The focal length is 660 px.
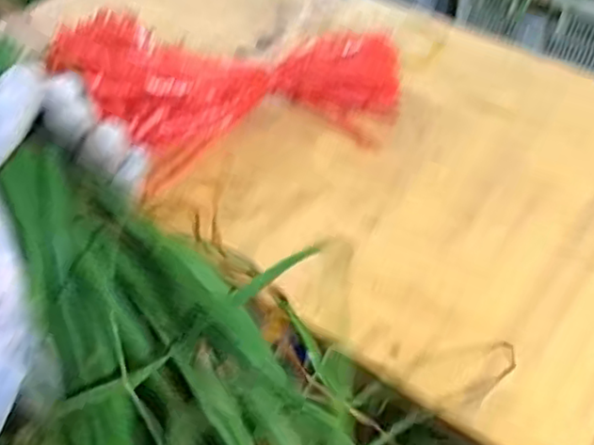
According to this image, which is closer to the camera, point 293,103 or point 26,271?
point 26,271

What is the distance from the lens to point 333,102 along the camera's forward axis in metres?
0.67

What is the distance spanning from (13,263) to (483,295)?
35.2 centimetres

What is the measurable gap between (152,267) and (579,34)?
4.757 feet

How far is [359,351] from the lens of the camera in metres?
0.48

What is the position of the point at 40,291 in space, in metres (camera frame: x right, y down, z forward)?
(-0.107, 0.029, 0.276)

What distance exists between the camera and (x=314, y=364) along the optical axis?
351 millimetres

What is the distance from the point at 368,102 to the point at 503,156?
5.64 inches

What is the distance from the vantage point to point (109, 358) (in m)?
0.28

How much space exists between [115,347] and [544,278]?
1.166 feet

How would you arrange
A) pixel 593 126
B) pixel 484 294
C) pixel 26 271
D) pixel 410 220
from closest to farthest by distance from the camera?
pixel 26 271 → pixel 484 294 → pixel 410 220 → pixel 593 126

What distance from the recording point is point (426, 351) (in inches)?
18.66

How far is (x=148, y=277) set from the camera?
11.21 inches

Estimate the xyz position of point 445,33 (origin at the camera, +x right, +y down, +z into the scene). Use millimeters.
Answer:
(176, -223, 790)

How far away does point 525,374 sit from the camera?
17.86 inches

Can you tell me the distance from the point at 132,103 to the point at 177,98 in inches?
1.81

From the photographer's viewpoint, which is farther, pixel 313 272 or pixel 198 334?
pixel 313 272

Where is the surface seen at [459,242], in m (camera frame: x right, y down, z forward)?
(0.135, 0.016, 0.553)

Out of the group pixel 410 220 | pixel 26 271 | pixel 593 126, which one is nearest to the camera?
pixel 26 271

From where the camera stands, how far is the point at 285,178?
0.60m

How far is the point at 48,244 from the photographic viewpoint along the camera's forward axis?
27.6 centimetres

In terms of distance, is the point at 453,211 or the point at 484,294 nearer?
the point at 484,294

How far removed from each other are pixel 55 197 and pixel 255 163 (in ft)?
1.13
